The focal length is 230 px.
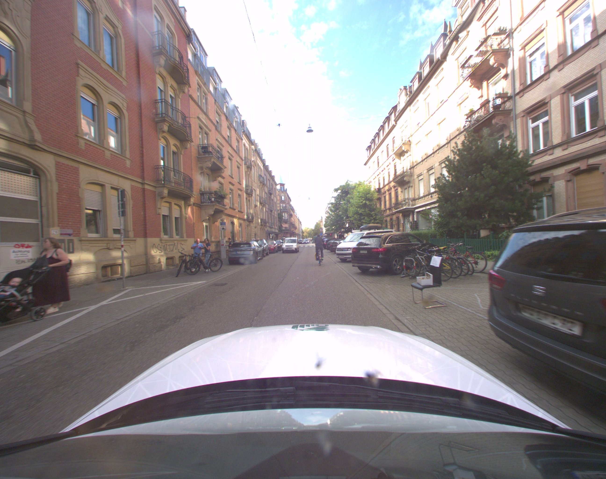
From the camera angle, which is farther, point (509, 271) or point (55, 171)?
point (55, 171)

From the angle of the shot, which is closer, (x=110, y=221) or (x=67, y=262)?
(x=67, y=262)

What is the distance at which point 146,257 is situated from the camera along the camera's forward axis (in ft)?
35.9

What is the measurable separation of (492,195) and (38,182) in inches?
705

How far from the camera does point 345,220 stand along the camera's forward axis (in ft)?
139

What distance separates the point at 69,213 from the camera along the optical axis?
25.1ft

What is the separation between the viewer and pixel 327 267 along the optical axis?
39.3 ft

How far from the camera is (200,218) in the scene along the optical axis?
16653 millimetres

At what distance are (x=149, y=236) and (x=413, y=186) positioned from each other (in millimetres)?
24932

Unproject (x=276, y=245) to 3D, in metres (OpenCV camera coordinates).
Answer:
(-3.79, 0.89, 28.01)

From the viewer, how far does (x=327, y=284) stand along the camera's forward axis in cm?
757

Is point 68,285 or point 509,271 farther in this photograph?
point 68,285

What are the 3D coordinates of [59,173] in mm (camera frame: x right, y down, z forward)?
(-8124, -2102, 7435)

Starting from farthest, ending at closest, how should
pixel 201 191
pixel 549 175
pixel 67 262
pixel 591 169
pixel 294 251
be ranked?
pixel 294 251 → pixel 201 191 → pixel 549 175 → pixel 591 169 → pixel 67 262

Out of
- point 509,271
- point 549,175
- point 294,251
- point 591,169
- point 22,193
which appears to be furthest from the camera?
point 294,251

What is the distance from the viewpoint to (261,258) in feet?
56.8

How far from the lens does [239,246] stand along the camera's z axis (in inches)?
567

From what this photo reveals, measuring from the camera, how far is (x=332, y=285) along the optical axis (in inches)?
287

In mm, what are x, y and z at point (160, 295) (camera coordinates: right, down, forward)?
(-4192, 1615, 6466)

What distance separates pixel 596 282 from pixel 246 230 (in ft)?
94.3

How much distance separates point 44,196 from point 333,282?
9.59m

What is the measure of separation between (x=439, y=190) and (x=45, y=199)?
16.6 meters

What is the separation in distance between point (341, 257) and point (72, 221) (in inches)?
485
